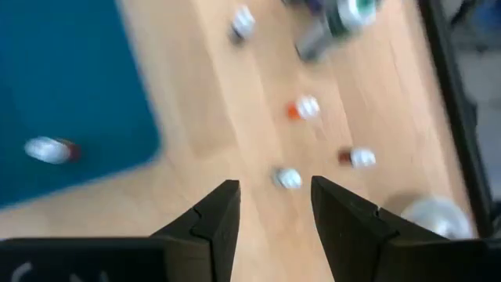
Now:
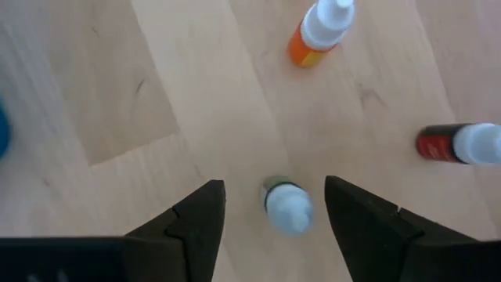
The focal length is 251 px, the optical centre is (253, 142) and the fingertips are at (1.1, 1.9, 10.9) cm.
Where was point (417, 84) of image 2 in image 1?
[339, 130]
